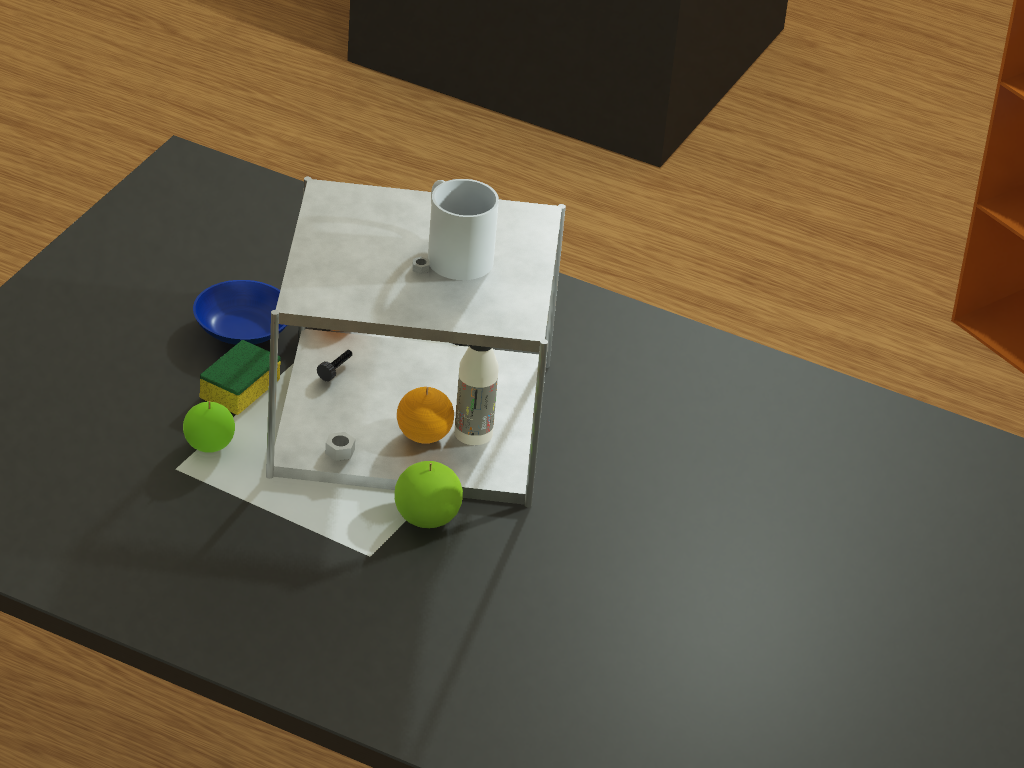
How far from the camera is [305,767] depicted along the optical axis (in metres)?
4.50

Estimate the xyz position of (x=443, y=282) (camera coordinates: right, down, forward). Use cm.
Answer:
(-8.1, -12.0, 376.0)

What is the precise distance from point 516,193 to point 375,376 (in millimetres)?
1725

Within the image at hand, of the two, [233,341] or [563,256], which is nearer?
[233,341]

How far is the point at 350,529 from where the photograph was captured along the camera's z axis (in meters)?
3.77

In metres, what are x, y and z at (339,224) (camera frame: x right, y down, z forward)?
(-0.207, -0.192, 3.838)

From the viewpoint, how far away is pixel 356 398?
3945 mm

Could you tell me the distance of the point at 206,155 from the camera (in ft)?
14.34

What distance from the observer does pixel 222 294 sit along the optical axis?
4.09 m

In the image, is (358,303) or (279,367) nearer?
(358,303)

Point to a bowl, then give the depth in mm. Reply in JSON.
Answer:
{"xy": [237, 311], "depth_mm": 4090}

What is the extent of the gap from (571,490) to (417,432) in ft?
0.65

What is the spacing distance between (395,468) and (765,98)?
7.568 ft

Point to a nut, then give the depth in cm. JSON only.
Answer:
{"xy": [420, 265], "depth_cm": 376.6}

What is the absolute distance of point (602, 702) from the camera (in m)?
3.57

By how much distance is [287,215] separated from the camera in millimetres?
4273

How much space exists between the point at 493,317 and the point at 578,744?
0.52 metres

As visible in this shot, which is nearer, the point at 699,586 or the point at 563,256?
the point at 699,586

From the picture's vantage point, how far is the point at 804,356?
5347 millimetres
